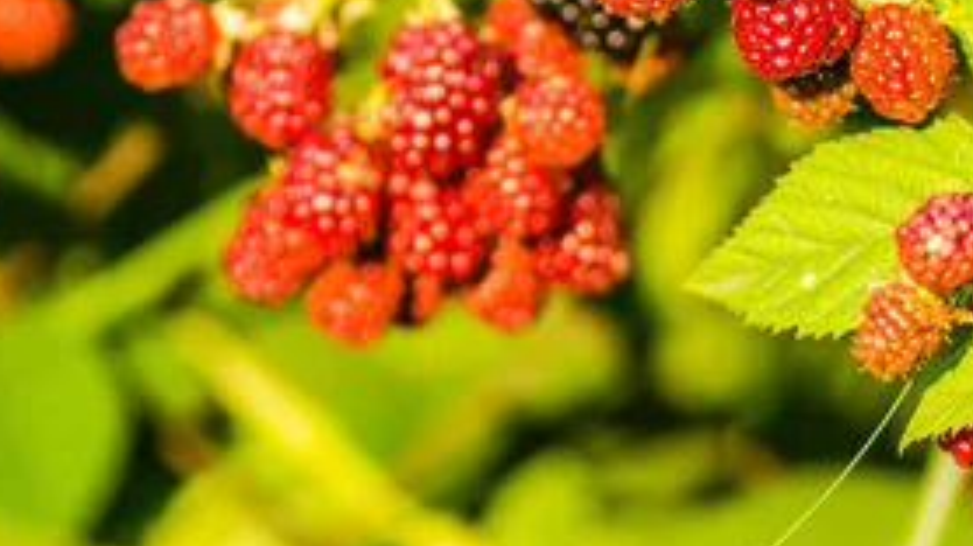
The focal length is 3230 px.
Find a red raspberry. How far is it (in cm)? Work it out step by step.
Location: (442, 96)
Edge pixels: (439, 176), (442, 22)
Apparent span = √((442 − 439)² + (176 − 22)²) = 154 px
Real span ≈ 2.0 cm
Distance from the camera = focal length × real span / apparent span = 3230 × 2.0 / 154 = 41.9 cm
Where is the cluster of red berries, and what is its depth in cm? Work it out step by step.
Location: (404, 159)
Edge pixels: (120, 61), (624, 239)
Apparent span = √((624 − 120)² + (239 − 61)²) = 535 px
Real span ≈ 7.0 cm
Distance from the camera = focal length × real span / apparent span = 3230 × 7.0 / 535 = 42.3 cm
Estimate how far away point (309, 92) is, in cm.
42.5
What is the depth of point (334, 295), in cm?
42.7
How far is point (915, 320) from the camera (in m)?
0.337
